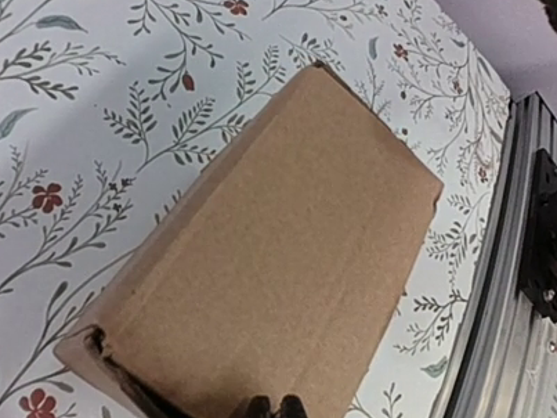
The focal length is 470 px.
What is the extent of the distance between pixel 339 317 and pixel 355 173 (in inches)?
1.69

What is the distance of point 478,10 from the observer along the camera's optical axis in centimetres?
50.0

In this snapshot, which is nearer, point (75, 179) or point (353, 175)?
point (353, 175)

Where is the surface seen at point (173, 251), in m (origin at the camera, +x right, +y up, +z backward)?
(-0.023, -0.009, -0.102)

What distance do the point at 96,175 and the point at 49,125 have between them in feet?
0.107

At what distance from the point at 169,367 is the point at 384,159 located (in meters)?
0.091

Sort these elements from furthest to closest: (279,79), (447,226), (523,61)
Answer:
1. (523,61)
2. (447,226)
3. (279,79)

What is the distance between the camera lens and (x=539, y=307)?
1.193 feet

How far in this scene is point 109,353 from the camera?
0.088 m

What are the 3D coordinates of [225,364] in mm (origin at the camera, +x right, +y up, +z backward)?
(-11, -34, -99)

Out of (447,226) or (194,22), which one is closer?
(194,22)

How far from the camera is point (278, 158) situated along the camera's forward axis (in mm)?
124

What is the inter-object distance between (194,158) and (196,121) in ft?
0.073

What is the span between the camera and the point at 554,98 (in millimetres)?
539

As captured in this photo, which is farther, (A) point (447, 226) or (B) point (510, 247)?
(B) point (510, 247)

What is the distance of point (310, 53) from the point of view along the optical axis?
12.29 inches

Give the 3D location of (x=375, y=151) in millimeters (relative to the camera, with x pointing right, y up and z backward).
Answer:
(30, 18, -145)

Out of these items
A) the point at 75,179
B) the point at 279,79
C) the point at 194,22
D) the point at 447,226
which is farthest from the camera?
the point at 447,226

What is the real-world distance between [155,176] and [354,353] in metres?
0.138

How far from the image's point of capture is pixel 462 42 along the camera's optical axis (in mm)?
467

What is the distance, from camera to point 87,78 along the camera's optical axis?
0.704 feet

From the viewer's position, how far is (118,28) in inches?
9.19

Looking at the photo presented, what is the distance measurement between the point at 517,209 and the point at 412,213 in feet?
1.018
